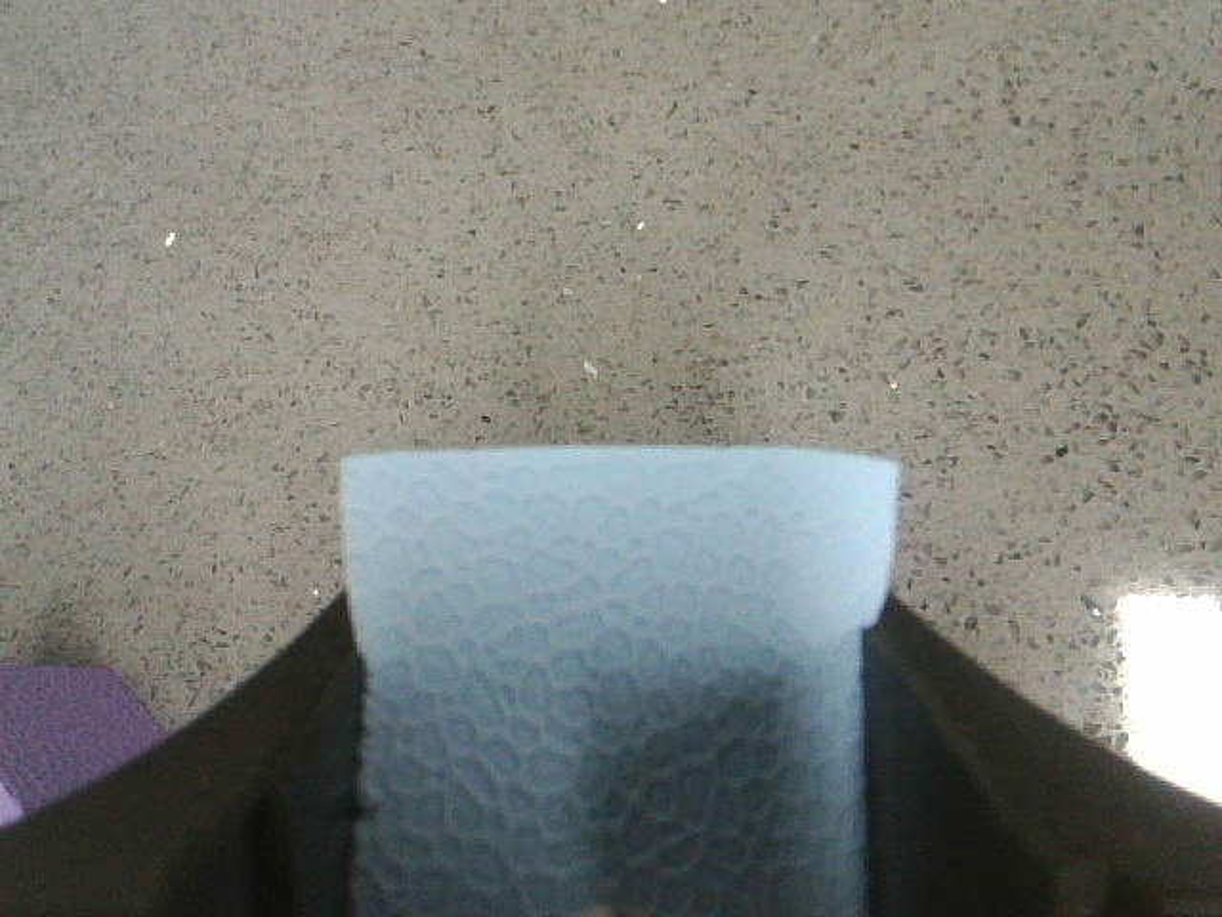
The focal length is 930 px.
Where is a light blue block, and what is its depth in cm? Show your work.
Position in the image: (608, 639)
Opposite edges: (369, 682), (858, 682)
Size in pixels = 858 − 369 = 489 px
Physical size ≈ 5.0 cm
Distance from the camera = focal length × physical size / size in pixels = 930 × 5.0 / 489 = 9.5 cm
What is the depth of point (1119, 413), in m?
0.214
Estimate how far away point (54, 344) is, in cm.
30.8
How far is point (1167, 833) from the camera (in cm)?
6.6
